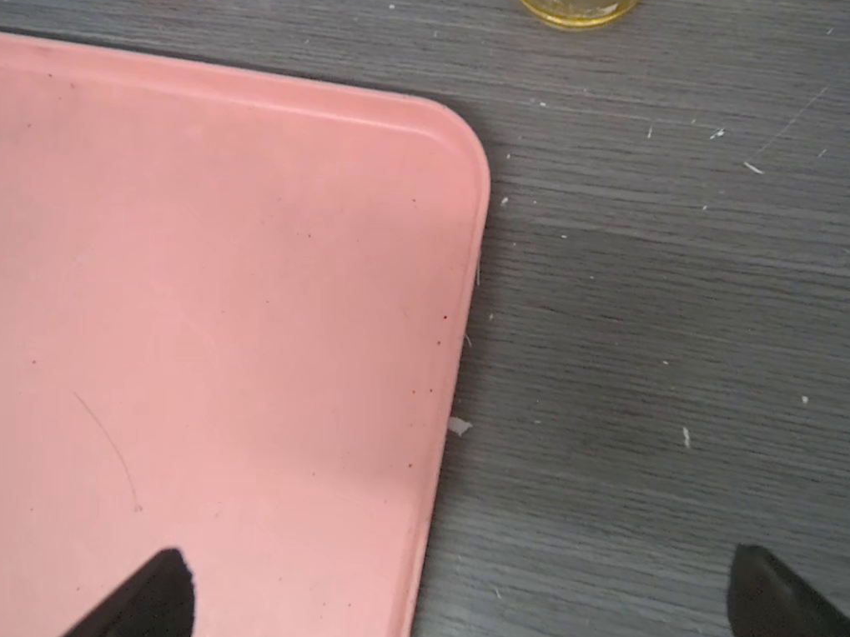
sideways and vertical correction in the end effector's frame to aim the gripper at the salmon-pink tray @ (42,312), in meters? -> 0.165 meters left, 0.032 meters down
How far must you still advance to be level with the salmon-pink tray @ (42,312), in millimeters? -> 128 millimeters
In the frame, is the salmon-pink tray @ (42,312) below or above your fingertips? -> above
